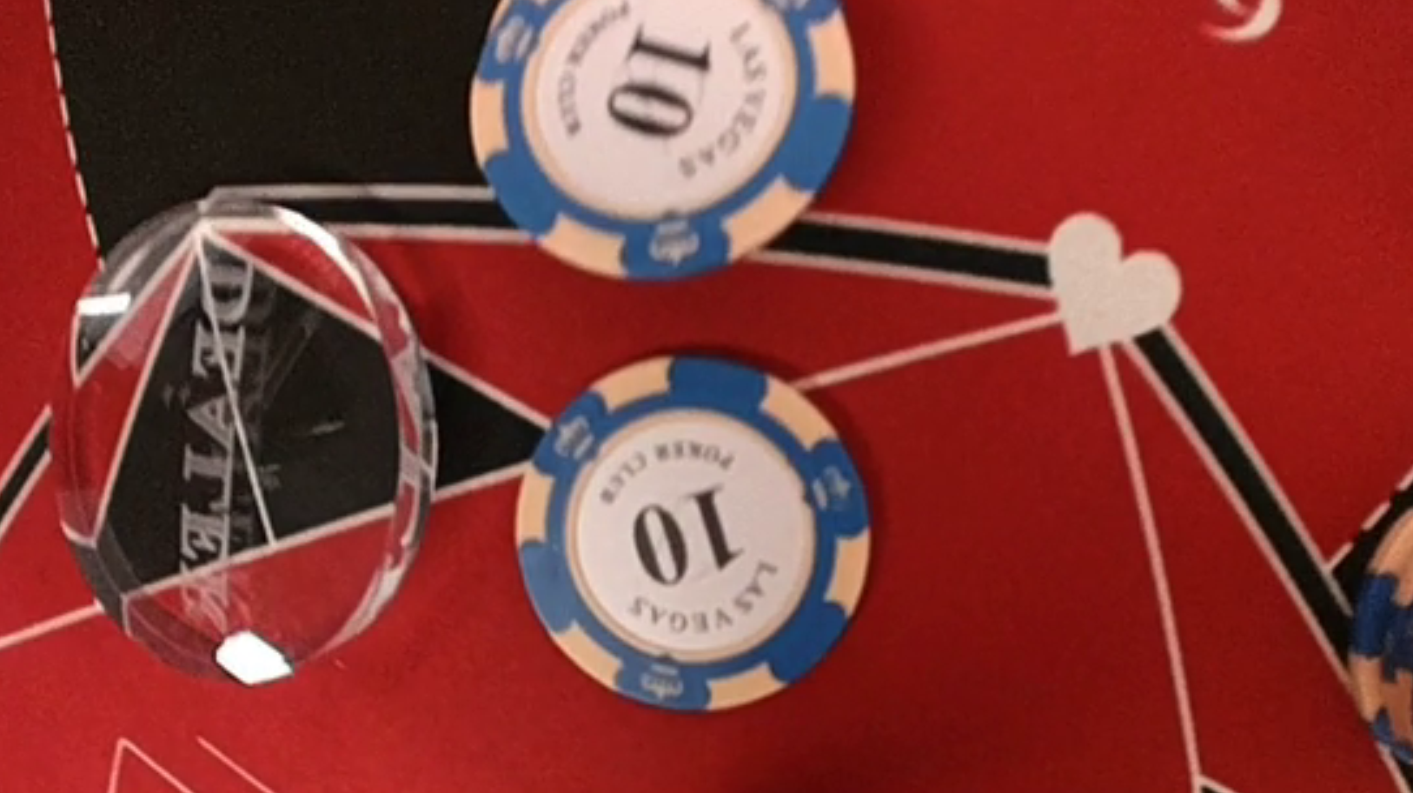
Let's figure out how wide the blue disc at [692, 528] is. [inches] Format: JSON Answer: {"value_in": 1.5}
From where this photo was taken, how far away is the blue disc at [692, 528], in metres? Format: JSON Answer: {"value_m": 0.099}
